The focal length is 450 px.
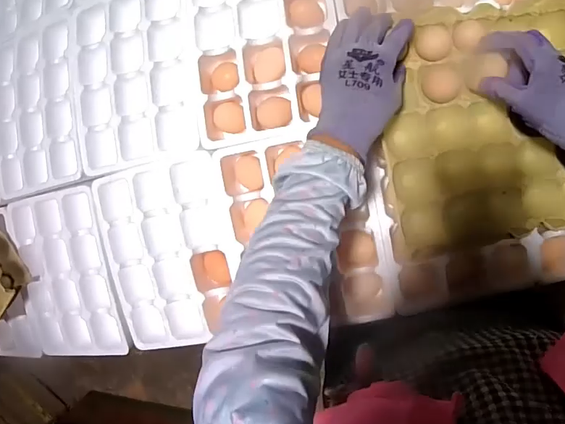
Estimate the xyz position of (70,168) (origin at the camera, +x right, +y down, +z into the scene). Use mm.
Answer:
(-310, -58, 587)

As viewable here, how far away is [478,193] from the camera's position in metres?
0.486

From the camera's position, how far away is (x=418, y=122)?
0.465 m

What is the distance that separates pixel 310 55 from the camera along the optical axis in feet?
1.809

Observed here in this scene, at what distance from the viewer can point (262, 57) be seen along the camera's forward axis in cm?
54.9

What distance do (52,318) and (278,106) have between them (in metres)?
0.472

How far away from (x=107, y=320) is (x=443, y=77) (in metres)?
0.560

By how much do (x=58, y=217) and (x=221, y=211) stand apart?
26.3 cm

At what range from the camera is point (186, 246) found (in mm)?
569

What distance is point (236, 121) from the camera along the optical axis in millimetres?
564

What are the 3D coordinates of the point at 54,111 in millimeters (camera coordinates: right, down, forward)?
(-350, -142, 592)

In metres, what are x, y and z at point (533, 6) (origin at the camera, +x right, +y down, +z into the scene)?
(0.287, -0.250, 0.427)

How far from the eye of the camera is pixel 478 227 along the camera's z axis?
0.497 m

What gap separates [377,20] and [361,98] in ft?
0.358

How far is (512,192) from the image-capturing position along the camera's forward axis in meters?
0.470

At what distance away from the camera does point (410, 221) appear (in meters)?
0.497
